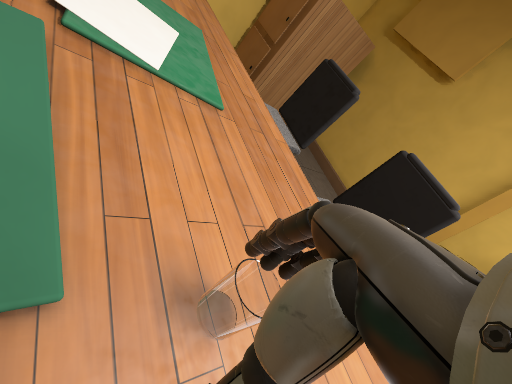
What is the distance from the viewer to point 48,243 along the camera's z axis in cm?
25.7

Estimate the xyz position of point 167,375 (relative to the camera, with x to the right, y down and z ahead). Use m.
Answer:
(-0.092, 0.190, 0.276)

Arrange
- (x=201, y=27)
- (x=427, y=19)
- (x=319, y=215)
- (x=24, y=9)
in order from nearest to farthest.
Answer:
1. (x=319, y=215)
2. (x=24, y=9)
3. (x=201, y=27)
4. (x=427, y=19)

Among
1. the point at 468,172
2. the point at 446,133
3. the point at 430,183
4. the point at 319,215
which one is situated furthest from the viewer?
the point at 446,133

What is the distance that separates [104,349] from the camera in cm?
25.5

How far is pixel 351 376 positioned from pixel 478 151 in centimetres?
283.8

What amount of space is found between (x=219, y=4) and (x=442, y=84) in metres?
2.454

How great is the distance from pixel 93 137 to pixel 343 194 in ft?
4.734

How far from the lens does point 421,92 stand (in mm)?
2858

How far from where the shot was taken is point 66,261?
0.278 meters

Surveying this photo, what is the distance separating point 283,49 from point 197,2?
1.571m

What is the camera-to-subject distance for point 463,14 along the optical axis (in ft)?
8.530

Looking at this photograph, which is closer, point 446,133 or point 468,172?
point 468,172

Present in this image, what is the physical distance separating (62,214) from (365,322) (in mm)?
345

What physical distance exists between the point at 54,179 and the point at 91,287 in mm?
128

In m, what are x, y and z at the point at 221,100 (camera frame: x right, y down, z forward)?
(-0.098, -0.259, 0.753)

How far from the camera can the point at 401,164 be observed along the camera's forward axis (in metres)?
1.406

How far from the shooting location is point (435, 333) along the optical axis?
4.8 cm

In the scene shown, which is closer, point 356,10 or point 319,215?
point 319,215

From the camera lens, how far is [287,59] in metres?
2.799

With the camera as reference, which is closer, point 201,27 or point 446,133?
point 201,27

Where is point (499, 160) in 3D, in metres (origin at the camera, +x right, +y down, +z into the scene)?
(2.145, -0.277, 2.344)

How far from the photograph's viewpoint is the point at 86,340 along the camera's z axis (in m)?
0.250
